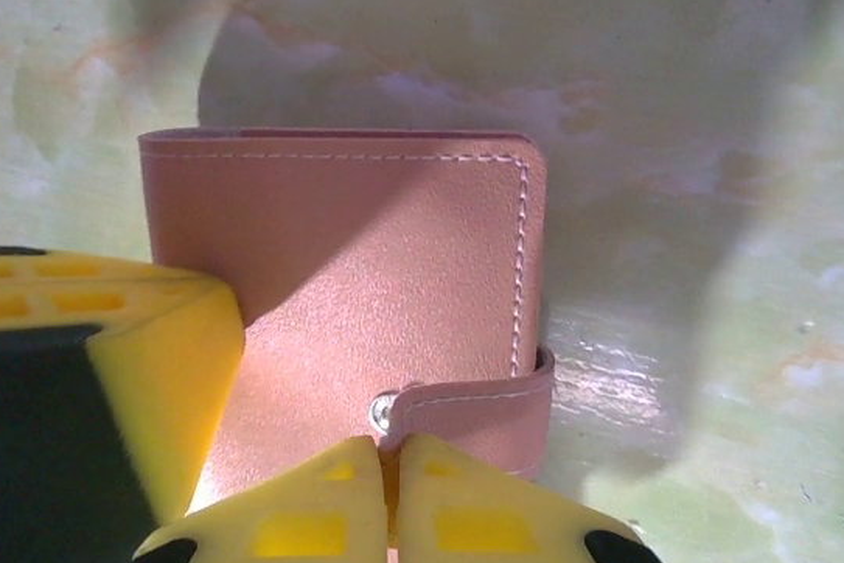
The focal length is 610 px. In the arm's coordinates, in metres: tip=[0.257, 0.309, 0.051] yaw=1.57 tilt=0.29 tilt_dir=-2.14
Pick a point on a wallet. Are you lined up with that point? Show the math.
Wallet: pixel (380, 254)
Going straight down, the gripper lands at: (409, 417)
Offset right in the image ~ -0.007 m
Offset up in the image ~ 0.028 m
Image right, in the arm's axes = (cos(yaw), sin(yaw)) = (cos(1.57), sin(1.57)) = (0.001, 1.000)
Image up, in the arm's axes = (-sin(yaw), cos(yaw)) = (-1.000, 0.001)
Move = offset right * image right + offset up * image up = -0.007 * (0.001, 1.000) + 0.028 * (-1.000, 0.001) = (-0.028, -0.007) m
New position = tip + move = (0.257, 0.309) + (-0.028, -0.007) = (0.229, 0.302) m
Length of the move = sqrt((-0.028)**2 + (-0.007)**2) = 0.029 m
Lined up (within 0.02 m)? 0.029 >= 0.02, so no
